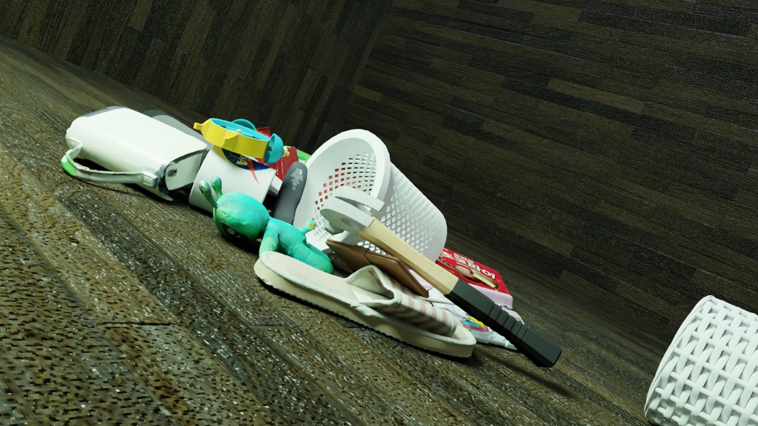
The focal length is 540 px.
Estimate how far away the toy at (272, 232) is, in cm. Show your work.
Endpoints: (201, 181), (332, 272)
Physical span ≈ 19.9 cm
Apparent span = √((332 − 201)² + (272 − 181)²) = 160 px
Depth = focal length × physical span / apparent span = 540 × 19.9 / 160 = 67.2 cm
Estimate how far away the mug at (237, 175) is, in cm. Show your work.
Endpoints: (197, 173), (264, 198)
Physical span ≈ 10.2 cm
Apparent span = √((264 − 197)² + (198 − 173)²) = 72 px
Depth = focal length × physical span / apparent span = 540 × 10.2 / 72 = 76.5 cm
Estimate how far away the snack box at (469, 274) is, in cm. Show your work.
Endpoints: (441, 251), (513, 299)
Physical span ≈ 16.5 cm
Apparent span = √((513 − 441)² + (299 − 251)²) = 87 px
Depth = focal length × physical span / apparent span = 540 × 16.5 / 87 = 102.4 cm
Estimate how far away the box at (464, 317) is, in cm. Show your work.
Endpoints: (414, 277), (523, 320)
Physical span ≈ 17.0 cm
Apparent span = √((523 − 414)² + (320 − 277)²) = 117 px
Depth = focal length × physical span / apparent span = 540 × 17.0 / 117 = 78.5 cm
